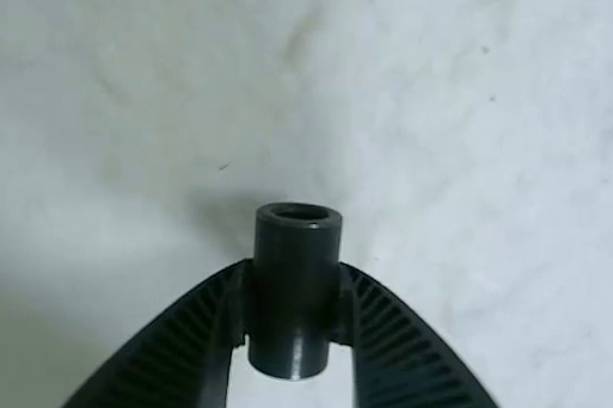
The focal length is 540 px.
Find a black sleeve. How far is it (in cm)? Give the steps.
Pixel: (296, 238)
Opposite edges: (299, 203), (299, 379)
Apparent span = 379 - 203 = 176 px
Real span ~ 4.1 cm
Depth = focal length * real span / apparent span = 540 * 4.1 / 176 = 12.6 cm
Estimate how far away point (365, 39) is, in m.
0.124
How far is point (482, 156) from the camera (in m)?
0.134
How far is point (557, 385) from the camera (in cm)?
15.8
